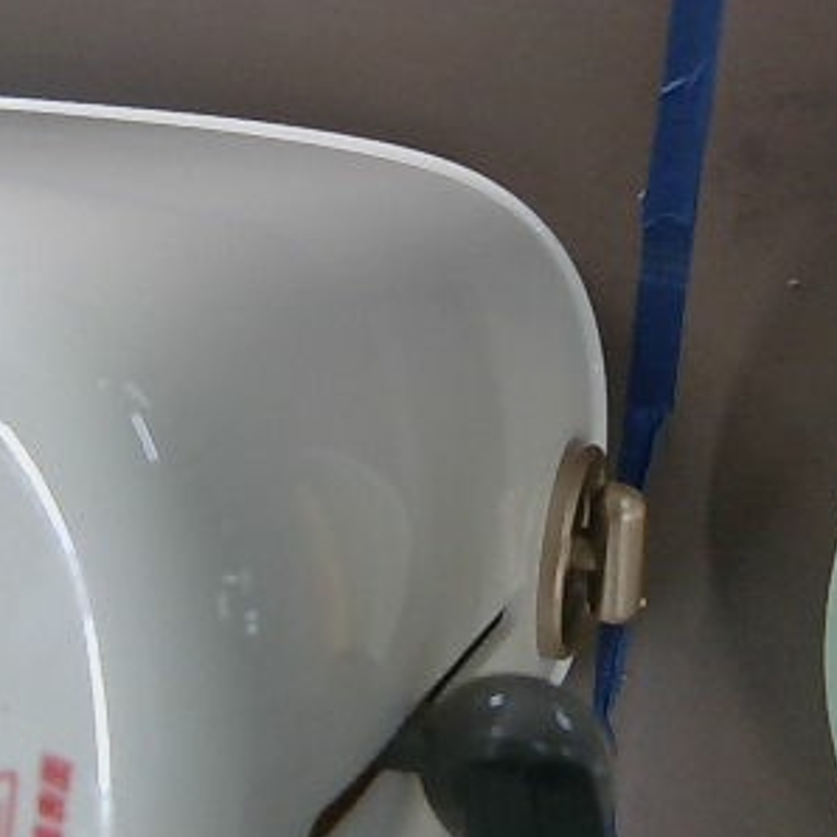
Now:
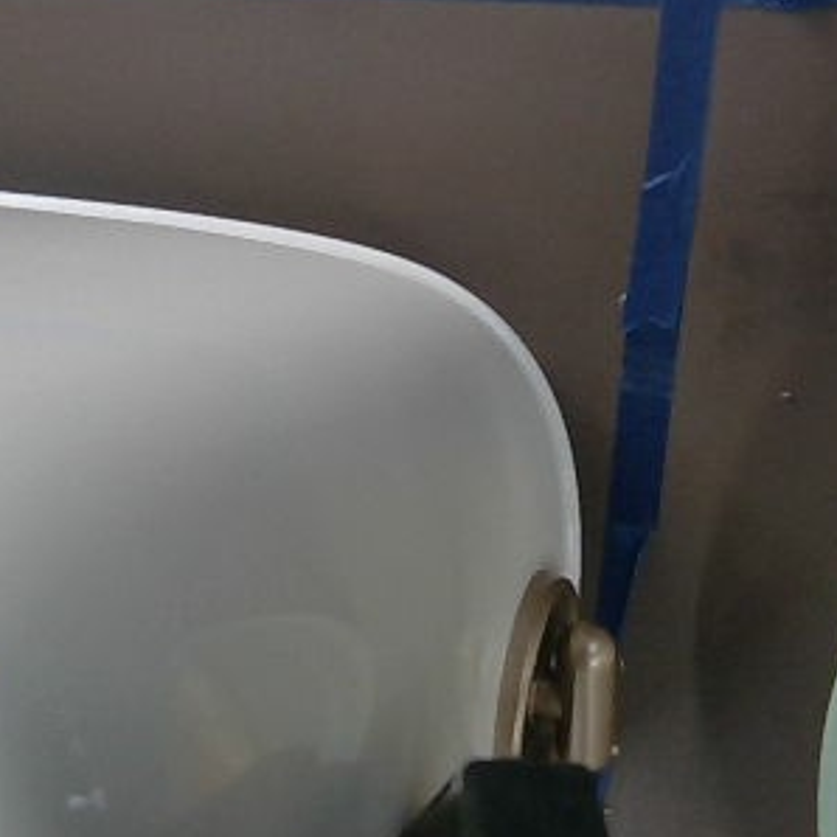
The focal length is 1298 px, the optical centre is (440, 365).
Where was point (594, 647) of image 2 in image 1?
[625, 503]
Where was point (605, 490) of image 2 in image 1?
[624, 376]
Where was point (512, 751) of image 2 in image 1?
[553, 601]
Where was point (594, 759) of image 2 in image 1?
[624, 606]
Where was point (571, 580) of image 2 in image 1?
[601, 448]
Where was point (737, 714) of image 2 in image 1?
[745, 582]
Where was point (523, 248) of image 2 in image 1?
[549, 151]
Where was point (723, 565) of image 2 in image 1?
[733, 443]
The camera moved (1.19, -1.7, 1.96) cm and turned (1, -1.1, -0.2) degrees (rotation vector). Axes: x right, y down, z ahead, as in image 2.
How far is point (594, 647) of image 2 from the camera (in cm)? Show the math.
In image 1: (625, 503)
Lens distortion: small
With the camera's turn undone = (625, 503) rotated by (-1, 1.1, 0.2) degrees = (650, 527)
Parallax in y = 527 - 647 = -120 px
Pixels from centre = 527 - 365 = 162 px
Depth = (focal length * move down - pixels from centre * move ahead) / parallax = (1298 * (-1.7) - 162 * 1.96) / (-120) = (-2206.6 - 317.52) / (-120) = -2524.12 / (-120) = 21.0 cm
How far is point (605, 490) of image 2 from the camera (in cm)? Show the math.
In image 1: (624, 376)
Lens distortion: small
With the camera's turn undone = (624, 376) rotated by (-1, 1.1, 0.2) degrees = (649, 399)
Parallax in y = 399 - 490 = -91 px
Pixels from centre = 399 - 365 = 34 px
Depth = (focal length * move down - pixels from centre * move ahead) / parallax = (1298 * (-1.7) - 34 * 1.96) / (-91) = (-2206.6 - 66.64) / (-91) = -2273.24 / (-91) = 25.0 cm
